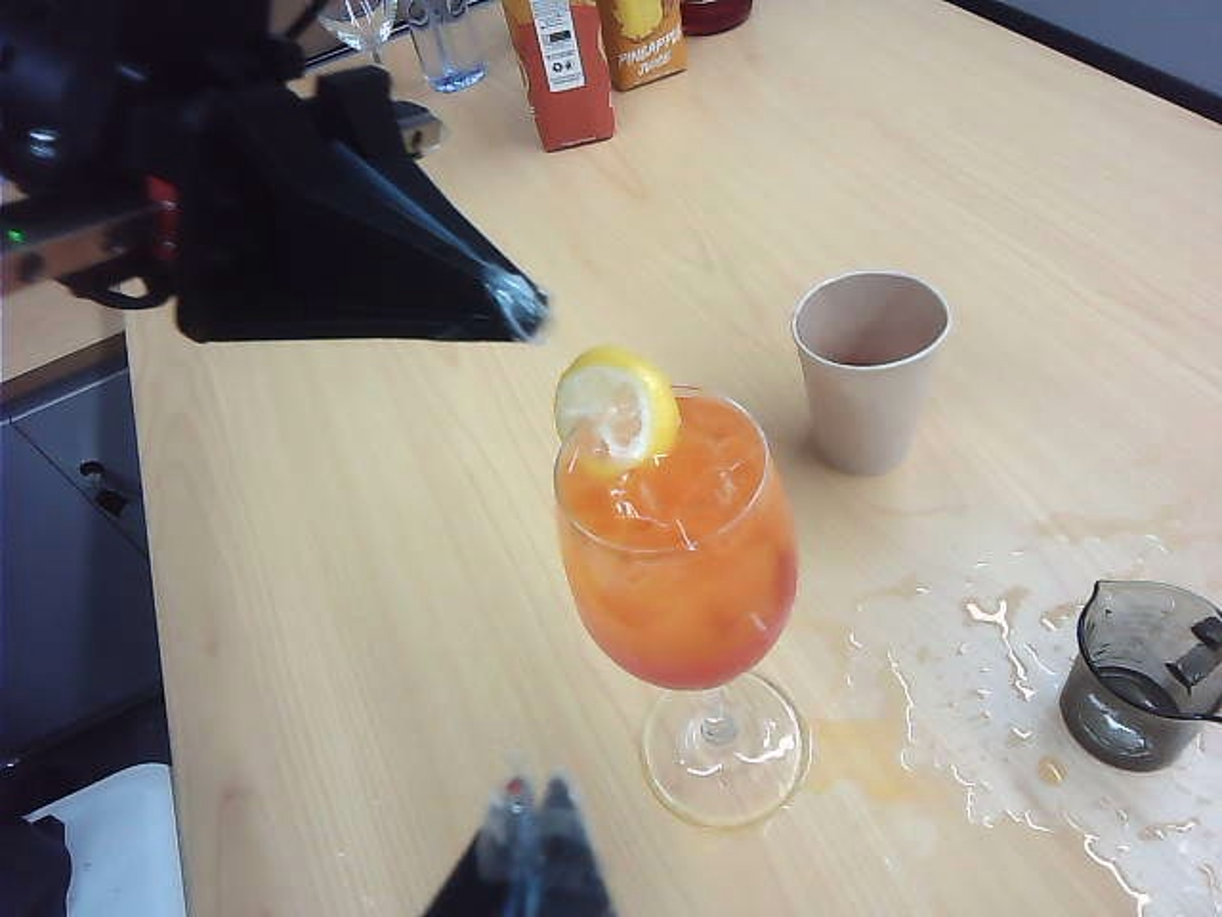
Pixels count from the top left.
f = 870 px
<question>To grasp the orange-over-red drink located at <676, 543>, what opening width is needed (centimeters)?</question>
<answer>Somewhere near 6.9 centimeters.</answer>
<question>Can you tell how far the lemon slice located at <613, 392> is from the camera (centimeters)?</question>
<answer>It's roughly 27.1 centimeters from the lens.</answer>
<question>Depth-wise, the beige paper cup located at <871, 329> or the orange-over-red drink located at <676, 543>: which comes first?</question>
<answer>It looks like the orange-over-red drink is nearer.</answer>
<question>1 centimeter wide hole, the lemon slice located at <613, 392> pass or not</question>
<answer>no</answer>
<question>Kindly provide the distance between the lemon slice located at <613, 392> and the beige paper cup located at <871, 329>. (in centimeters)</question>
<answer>That's roughly 25.2 centimeters.</answer>
